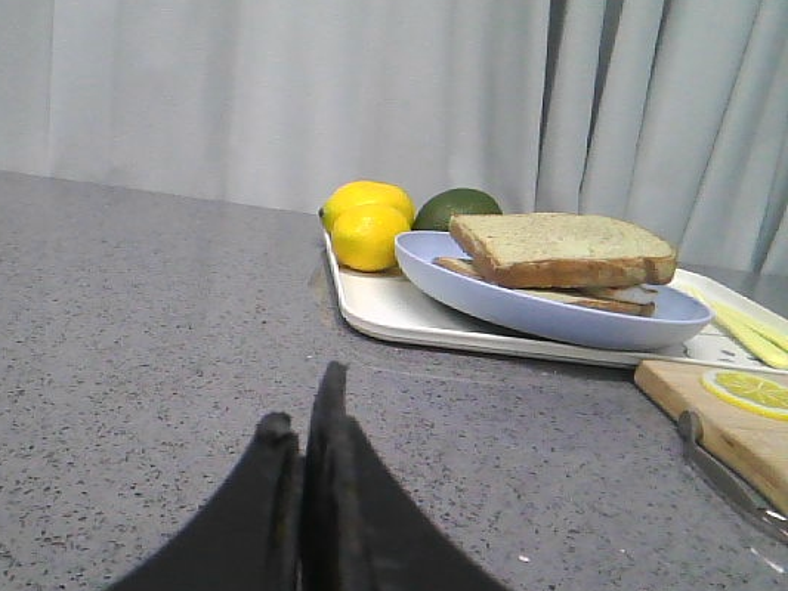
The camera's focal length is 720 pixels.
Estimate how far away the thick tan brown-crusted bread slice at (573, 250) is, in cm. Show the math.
Real size ~ 14.3 cm
Edge pixels: (464, 250), (674, 250)
Apparent size = 674 - 464 = 210 px
Depth = focal length * real size / apparent size = 720 * 14.3 / 210 = 49.0 cm
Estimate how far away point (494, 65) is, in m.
0.75
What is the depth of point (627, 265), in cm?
49.1
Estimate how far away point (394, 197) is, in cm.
63.3
